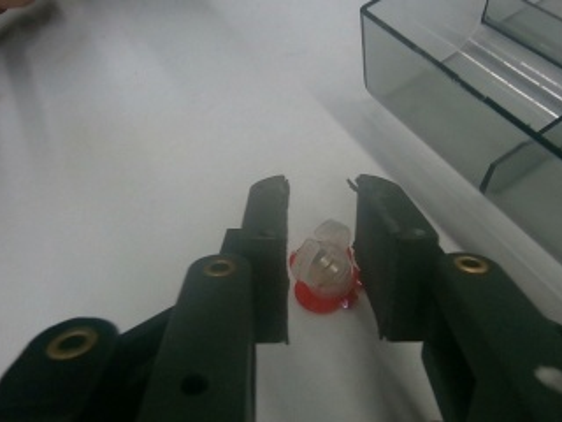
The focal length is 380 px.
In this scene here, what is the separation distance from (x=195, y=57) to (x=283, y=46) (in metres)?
0.05

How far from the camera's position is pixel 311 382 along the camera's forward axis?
0.11 m

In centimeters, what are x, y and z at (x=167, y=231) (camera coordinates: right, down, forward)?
(-4.4, 0.8, 15.0)

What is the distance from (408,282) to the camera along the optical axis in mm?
72

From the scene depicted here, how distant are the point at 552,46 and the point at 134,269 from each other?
19.0cm

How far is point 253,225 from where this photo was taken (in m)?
0.08

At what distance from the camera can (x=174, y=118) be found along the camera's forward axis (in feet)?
0.59

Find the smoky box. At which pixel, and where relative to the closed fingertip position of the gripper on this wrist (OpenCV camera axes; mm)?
(529, 113), offset (81, -43, 29)

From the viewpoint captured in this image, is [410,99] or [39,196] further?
[39,196]

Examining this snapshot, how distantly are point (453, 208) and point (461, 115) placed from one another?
36mm

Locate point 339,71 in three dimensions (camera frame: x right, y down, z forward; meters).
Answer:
(0.027, -0.063, 0.172)

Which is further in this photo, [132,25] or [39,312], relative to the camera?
[132,25]

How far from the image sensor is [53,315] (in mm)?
143

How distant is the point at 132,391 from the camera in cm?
5.8

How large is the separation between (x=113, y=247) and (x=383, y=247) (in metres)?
0.12

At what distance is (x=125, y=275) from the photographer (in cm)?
14.5

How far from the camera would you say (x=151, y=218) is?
0.15 meters

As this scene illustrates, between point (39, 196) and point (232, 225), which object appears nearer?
point (232, 225)
